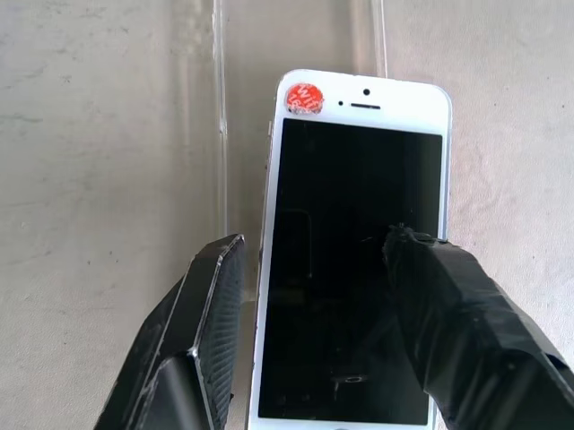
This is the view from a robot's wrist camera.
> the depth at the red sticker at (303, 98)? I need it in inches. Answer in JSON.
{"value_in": 4.1}
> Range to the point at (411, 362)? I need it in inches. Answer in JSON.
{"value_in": 3.1}
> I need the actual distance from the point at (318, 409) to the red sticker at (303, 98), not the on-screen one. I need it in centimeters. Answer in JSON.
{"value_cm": 8.5}
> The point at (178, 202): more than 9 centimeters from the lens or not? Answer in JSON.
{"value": true}
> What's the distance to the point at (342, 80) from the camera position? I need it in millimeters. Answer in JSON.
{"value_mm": 106}
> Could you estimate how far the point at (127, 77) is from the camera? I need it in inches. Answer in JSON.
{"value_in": 4.7}
